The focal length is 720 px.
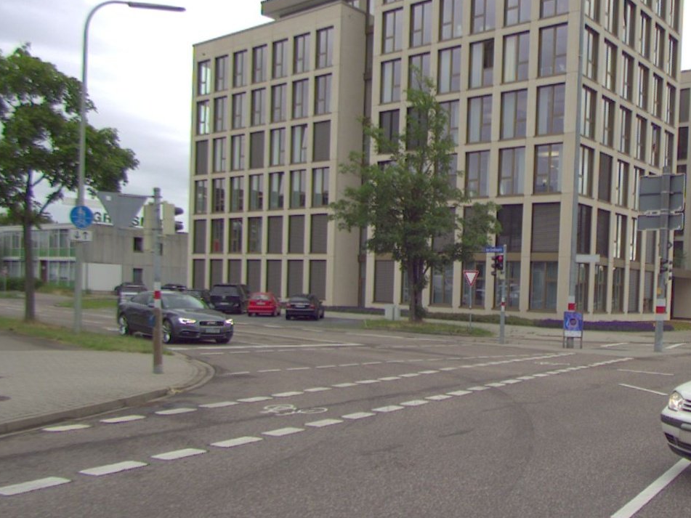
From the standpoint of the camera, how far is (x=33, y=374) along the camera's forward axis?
40.7 ft

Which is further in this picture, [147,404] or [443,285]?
[443,285]

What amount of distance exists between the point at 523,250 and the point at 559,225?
278 centimetres

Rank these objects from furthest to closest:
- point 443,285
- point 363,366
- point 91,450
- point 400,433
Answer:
point 443,285, point 363,366, point 400,433, point 91,450

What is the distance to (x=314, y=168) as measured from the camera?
59.5m

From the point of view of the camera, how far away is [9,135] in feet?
72.0

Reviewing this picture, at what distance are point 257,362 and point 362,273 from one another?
43.2 metres

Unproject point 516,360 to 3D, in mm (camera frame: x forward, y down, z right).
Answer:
(17351, 2402, 4213)

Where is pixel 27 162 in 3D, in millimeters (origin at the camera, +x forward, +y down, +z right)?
(21803, -2483, -8509)

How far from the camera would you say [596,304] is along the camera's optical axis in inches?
1774

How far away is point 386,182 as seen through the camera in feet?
110

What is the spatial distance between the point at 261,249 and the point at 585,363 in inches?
1903

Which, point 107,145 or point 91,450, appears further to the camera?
point 107,145

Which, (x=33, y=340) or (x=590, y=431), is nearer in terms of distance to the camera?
(x=590, y=431)

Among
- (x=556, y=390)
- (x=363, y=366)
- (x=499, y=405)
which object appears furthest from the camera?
(x=363, y=366)

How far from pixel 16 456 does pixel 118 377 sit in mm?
6021

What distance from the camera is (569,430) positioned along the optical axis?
7928 mm

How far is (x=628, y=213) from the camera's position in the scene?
47.7 meters

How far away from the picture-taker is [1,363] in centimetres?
1370

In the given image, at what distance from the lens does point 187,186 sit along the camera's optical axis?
233 ft

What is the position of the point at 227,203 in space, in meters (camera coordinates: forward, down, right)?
(66.93, -4.64, -10.08)

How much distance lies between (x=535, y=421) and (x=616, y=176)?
136ft

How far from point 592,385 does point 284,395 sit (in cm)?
539
